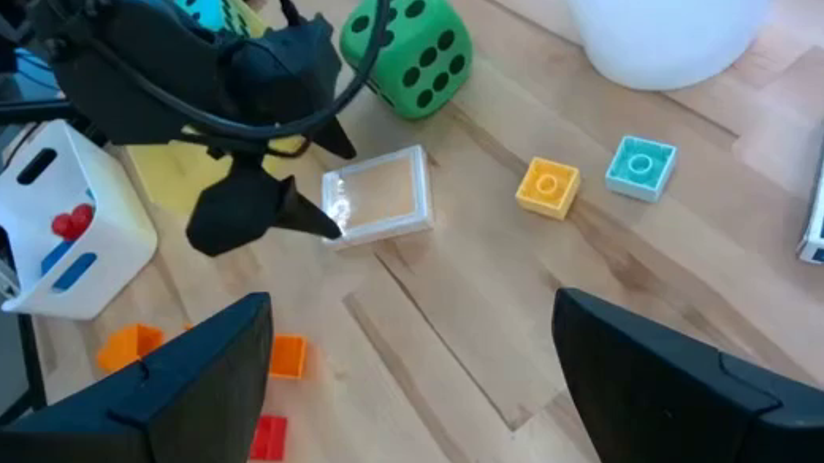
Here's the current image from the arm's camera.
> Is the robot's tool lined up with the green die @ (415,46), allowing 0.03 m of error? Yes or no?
No.
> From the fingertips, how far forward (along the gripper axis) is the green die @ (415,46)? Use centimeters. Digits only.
30.8
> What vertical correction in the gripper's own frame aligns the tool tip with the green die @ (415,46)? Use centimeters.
up: 4.9
